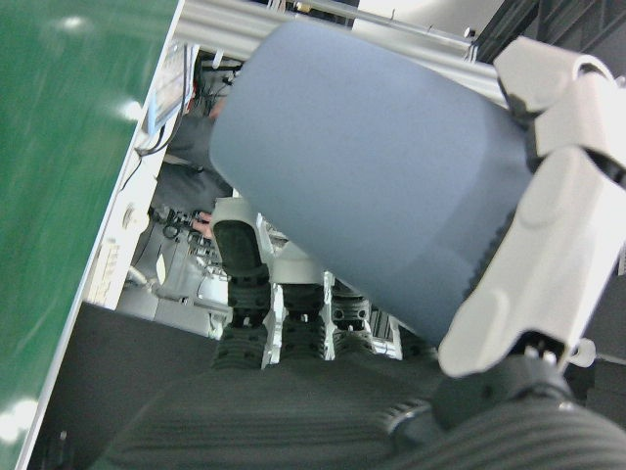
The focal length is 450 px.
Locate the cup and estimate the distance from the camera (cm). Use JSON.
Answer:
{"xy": [362, 187], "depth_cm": 10.2}

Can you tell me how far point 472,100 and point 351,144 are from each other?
0.03 m

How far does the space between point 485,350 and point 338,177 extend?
51 mm

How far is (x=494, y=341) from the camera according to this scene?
0.222 ft

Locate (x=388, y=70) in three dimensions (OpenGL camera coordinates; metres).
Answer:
(0.017, 0.038, -0.102)

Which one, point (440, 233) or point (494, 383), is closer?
point (494, 383)

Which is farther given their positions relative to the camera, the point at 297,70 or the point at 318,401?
the point at 297,70

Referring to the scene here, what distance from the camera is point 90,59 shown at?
0.767 feet

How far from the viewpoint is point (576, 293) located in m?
0.07

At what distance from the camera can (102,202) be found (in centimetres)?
28.7

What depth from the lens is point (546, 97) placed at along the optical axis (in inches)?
3.20

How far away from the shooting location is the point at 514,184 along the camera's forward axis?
9.4 cm

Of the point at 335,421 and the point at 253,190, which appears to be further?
the point at 253,190

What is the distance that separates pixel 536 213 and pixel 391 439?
42 mm

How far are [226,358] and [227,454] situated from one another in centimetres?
9.6

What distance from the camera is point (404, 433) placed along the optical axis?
7.2 centimetres

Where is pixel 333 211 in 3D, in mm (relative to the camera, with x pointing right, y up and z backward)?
(4, 6, -107)

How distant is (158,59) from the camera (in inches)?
12.64
